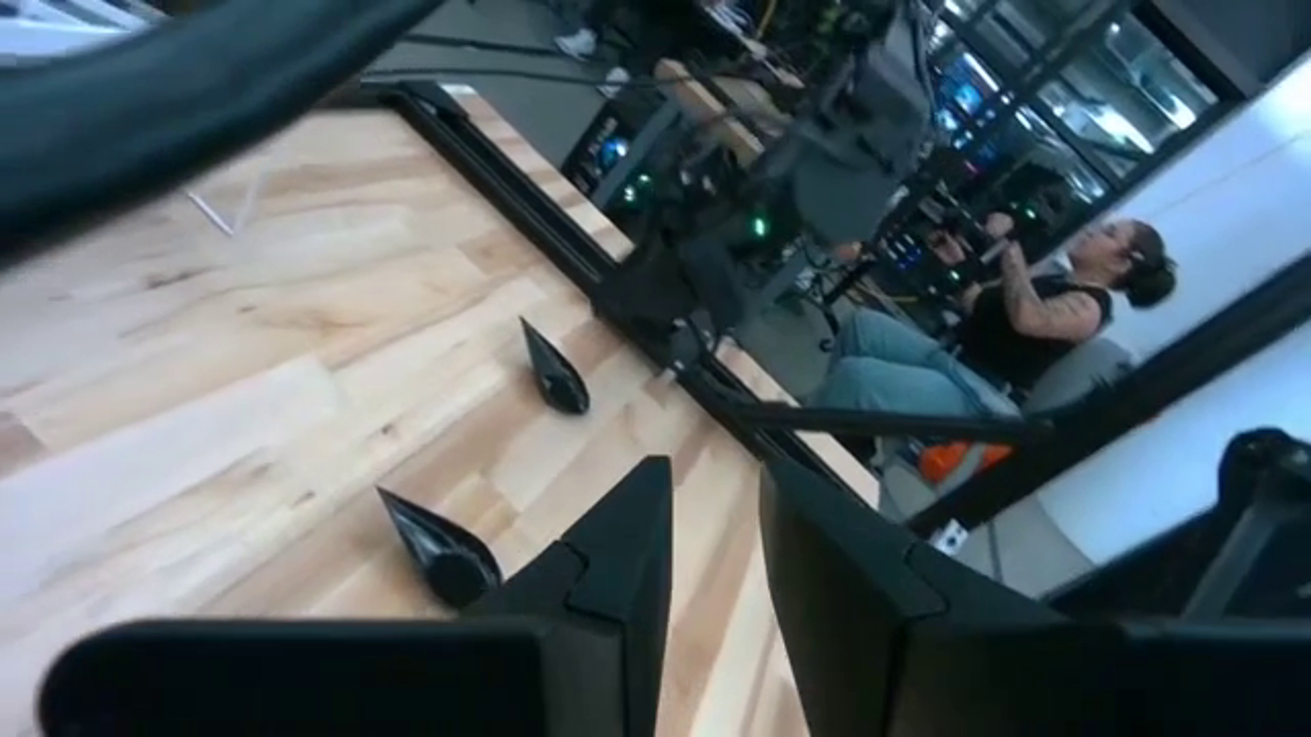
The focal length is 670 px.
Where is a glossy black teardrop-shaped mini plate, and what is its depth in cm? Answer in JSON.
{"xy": [562, 387], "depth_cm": 57.7}
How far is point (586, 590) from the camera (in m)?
0.06
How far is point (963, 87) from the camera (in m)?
3.19
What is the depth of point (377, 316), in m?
0.51
